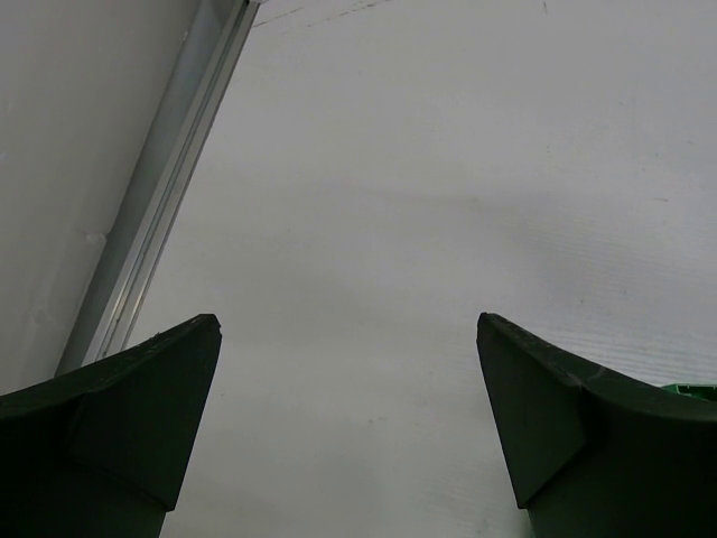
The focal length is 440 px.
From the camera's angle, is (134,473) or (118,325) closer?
(134,473)

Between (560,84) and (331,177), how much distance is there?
0.228 m

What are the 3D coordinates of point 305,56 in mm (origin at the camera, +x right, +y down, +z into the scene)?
(-57, -219, 436)

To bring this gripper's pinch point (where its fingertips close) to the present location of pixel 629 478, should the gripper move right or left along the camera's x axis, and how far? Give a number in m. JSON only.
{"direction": "right", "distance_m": 0.046}

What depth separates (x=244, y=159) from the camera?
0.397 metres

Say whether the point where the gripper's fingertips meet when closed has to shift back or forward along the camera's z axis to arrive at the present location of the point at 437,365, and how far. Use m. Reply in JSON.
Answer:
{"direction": "forward", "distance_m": 0.168}

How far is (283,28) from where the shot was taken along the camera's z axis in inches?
17.82

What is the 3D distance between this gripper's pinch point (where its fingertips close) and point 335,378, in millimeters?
181

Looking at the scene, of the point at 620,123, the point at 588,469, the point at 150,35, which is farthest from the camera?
the point at 150,35

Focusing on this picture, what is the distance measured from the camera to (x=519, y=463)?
11.2cm

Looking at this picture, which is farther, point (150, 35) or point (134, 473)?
point (150, 35)

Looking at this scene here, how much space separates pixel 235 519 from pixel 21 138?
317 millimetres

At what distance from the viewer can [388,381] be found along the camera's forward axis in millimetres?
316

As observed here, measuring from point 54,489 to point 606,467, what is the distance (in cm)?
9.2

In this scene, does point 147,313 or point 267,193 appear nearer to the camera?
point 147,313

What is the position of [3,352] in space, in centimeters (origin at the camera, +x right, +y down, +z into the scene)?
(-28.0, 6.0, 33.9)

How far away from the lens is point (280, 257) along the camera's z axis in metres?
0.359

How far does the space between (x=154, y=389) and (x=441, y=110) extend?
364 millimetres

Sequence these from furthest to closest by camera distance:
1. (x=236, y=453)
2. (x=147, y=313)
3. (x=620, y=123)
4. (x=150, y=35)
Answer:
1. (x=150, y=35)
2. (x=620, y=123)
3. (x=147, y=313)
4. (x=236, y=453)

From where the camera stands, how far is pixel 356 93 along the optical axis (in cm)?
41.3

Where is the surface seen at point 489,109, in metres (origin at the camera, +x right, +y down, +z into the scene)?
(0.115, -0.150, 0.395)

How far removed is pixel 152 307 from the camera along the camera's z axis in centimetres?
35.2

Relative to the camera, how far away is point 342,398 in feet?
1.031

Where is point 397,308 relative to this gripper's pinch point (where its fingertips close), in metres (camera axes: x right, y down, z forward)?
(0.033, 0.009, 0.186)

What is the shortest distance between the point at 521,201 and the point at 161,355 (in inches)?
12.56

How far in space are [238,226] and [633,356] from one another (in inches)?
12.61

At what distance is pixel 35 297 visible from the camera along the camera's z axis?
359mm
